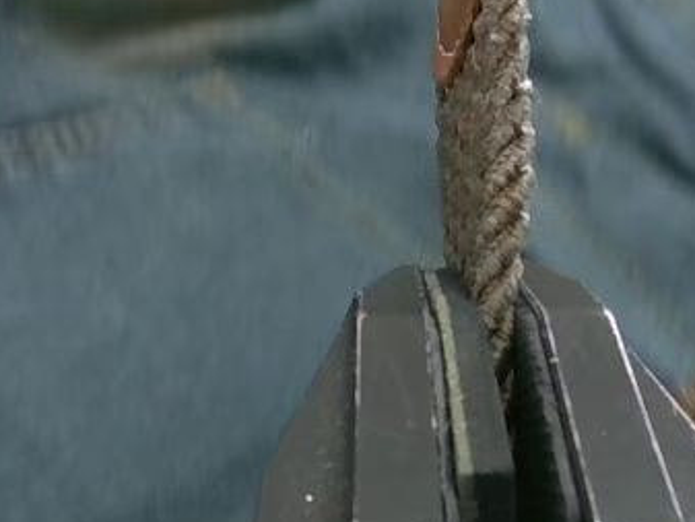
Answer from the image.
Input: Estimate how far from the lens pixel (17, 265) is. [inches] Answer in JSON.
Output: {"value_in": 8.5}
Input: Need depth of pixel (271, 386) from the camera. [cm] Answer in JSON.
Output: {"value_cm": 19.5}
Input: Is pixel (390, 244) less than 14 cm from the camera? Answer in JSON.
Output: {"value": false}
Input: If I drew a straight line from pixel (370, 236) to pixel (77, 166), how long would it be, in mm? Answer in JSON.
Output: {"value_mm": 87}
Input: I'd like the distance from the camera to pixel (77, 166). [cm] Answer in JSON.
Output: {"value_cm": 24.3}
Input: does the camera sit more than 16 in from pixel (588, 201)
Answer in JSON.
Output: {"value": false}
